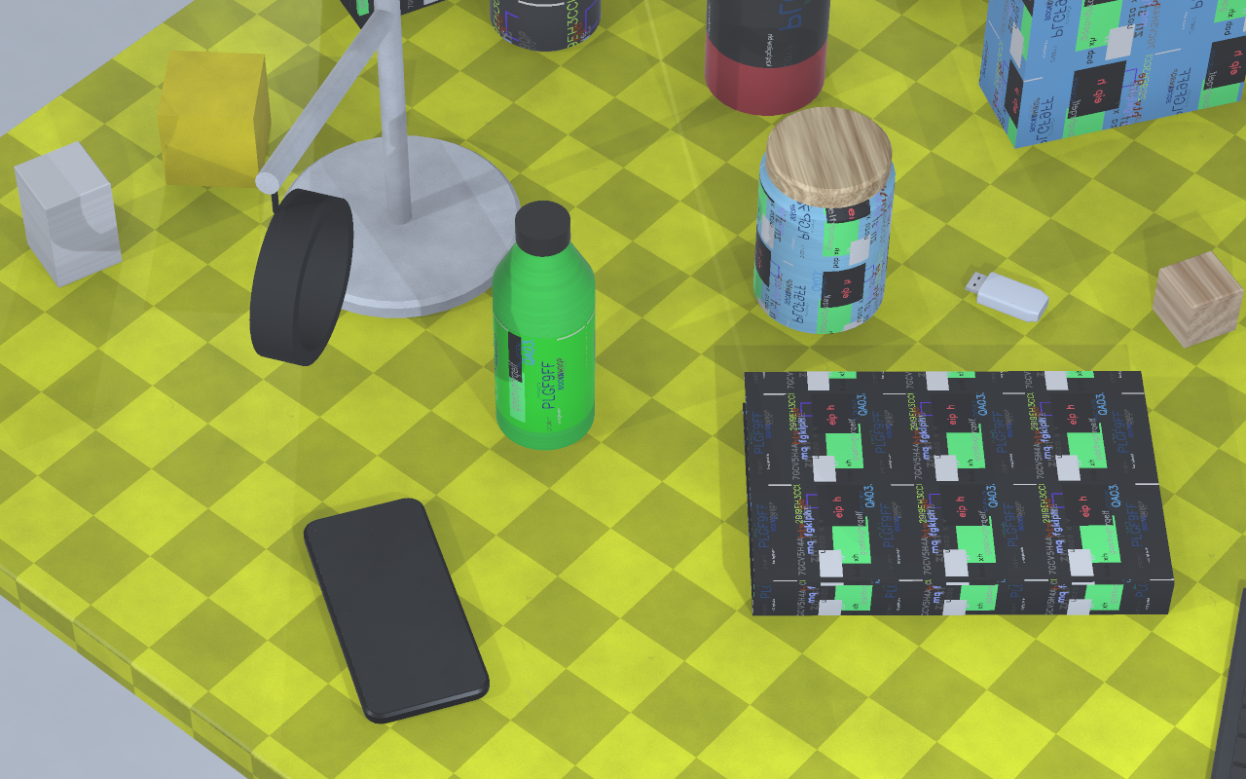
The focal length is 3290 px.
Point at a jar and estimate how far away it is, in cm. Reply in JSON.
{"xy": [824, 220], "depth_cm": 184.8}
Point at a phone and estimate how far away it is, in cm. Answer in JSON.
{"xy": [395, 611], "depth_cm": 177.4}
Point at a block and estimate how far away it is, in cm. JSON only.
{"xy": [214, 119], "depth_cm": 196.2}
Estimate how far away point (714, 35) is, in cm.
202.7
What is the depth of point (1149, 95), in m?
2.033
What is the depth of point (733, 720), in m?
1.737
